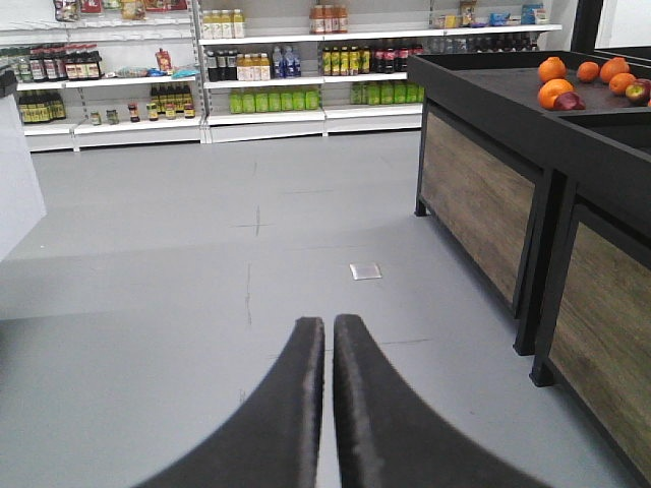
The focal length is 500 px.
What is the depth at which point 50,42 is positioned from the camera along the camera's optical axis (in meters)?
3.86

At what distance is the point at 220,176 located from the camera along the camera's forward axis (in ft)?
10.50

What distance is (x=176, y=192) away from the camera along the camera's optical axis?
2959 millimetres

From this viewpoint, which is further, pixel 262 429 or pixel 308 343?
pixel 308 343

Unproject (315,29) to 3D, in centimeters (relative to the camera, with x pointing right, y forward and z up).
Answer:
(-6.4, 385.8, 151.3)

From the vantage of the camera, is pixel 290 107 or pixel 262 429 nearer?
pixel 262 429

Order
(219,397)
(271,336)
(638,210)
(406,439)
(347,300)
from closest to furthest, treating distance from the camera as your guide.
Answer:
1. (406,439)
2. (638,210)
3. (219,397)
4. (271,336)
5. (347,300)

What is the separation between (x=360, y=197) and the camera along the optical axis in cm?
281.1

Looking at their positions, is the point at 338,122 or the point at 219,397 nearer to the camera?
the point at 219,397

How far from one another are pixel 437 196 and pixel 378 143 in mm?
1642

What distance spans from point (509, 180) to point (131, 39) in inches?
133.66

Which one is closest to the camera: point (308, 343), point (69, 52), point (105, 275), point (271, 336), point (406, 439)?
point (406, 439)

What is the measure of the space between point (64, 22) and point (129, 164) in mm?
1275

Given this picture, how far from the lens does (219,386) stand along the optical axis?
58.45 inches

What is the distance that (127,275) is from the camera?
2.10 meters

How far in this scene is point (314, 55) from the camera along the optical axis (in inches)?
162.59

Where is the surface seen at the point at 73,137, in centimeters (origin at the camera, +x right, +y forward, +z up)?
(-185.2, 376.1, 67.0)

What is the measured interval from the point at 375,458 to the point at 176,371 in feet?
5.29

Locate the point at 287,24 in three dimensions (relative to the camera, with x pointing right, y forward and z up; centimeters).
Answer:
(-29.3, 401.6, 161.5)

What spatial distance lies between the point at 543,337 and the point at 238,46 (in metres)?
3.31

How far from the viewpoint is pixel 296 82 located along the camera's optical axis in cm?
386.2

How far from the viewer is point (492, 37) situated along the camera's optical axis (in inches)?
158.99

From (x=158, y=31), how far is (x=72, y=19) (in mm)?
606
